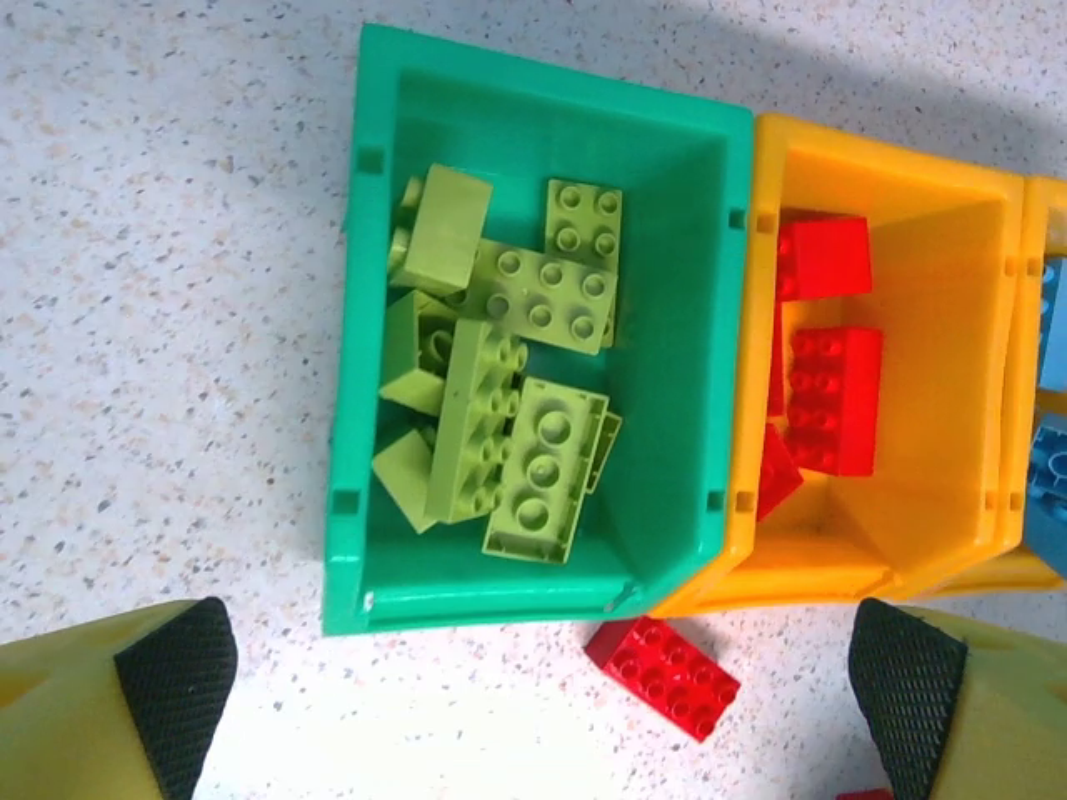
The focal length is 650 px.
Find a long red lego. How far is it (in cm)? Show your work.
Position in the image: (824, 254)
Opposite edges: (820, 219), (825, 297)
Apparent span = sqrt((825 - 820)**2 + (297 - 219)**2) = 78 px
Actual span ~ 3.2 cm
Depth = focal length * actual span / apparent span = 650 * 3.2 / 78 = 26.7 cm
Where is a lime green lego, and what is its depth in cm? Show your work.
Position in the image: (561, 417)
Opposite edges: (523, 559), (567, 388)
Apparent span = sqrt((567 - 523)**2 + (559 - 388)**2) = 177 px
Actual span ~ 6.4 cm
Depth = focal length * actual span / apparent span = 650 * 6.4 / 177 = 23.5 cm
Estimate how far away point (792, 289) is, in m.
0.267
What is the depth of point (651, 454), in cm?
23.6
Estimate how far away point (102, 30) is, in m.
0.213
